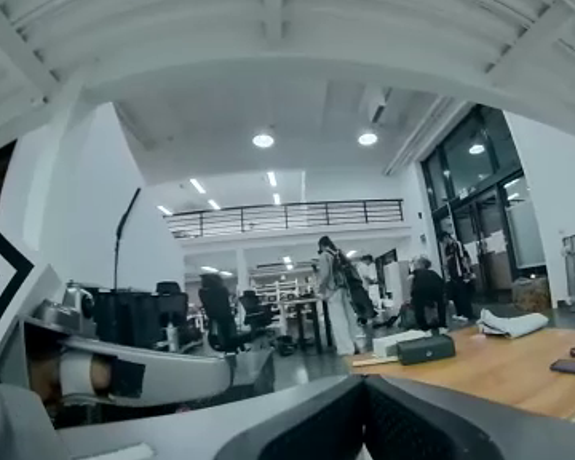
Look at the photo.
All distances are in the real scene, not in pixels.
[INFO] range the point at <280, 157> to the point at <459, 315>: 6.15 metres
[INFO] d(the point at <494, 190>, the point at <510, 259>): 1.50 metres
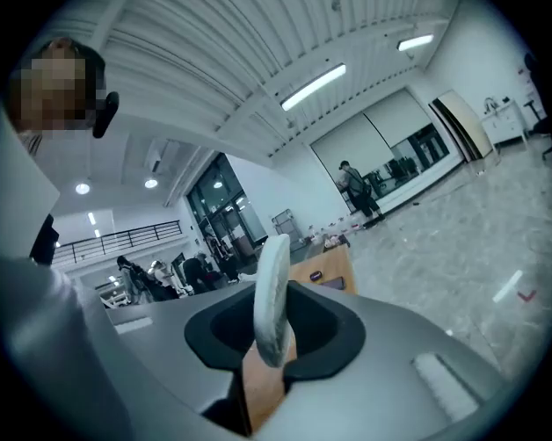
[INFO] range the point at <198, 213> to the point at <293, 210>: 4.83 metres
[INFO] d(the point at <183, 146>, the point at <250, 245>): 4.63 metres
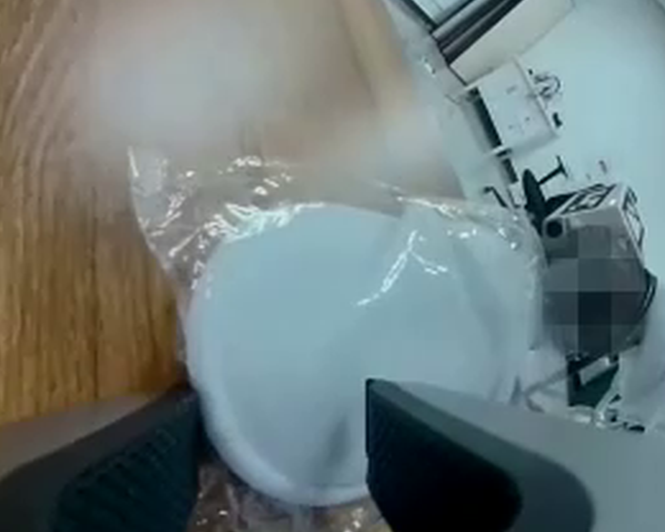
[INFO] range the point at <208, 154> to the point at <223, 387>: 0.08 metres
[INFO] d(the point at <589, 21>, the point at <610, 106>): 1.13 metres
